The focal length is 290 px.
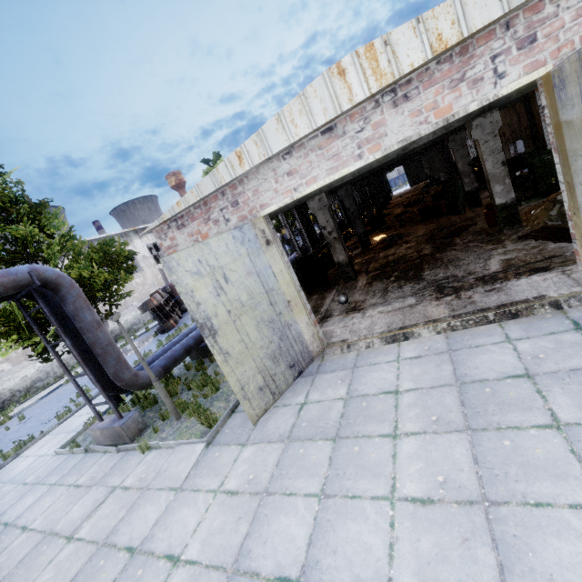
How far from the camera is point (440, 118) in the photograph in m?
5.25

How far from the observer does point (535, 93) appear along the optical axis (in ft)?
40.6

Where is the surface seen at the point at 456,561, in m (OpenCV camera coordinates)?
(1.61, 2.63, 2.83)

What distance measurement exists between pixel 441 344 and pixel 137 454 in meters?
7.69

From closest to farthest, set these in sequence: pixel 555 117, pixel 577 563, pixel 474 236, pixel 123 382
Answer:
pixel 577 563 → pixel 555 117 → pixel 123 382 → pixel 474 236

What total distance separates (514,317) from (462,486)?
3.86 metres

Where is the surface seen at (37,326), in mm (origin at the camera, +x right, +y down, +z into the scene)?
(-6963, 988, 8000)

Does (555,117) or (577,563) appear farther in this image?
(555,117)

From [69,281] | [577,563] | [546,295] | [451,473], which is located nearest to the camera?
[577,563]

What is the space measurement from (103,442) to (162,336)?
13.2 m

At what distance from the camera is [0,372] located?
2036cm

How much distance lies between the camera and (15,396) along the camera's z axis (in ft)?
67.7

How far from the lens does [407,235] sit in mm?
16406

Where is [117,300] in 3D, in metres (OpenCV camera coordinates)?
(-5.95, 0.33, 10.00)

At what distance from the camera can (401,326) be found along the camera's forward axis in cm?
730

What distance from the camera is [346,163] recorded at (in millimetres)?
6055

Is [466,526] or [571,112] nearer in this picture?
[466,526]

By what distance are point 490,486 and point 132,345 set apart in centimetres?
768

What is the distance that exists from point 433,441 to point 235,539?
3.08 metres

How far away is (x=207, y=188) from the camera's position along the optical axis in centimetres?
709

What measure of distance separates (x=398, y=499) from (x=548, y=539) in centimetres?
141

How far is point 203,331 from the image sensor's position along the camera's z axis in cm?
562

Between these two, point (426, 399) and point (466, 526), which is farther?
point (426, 399)
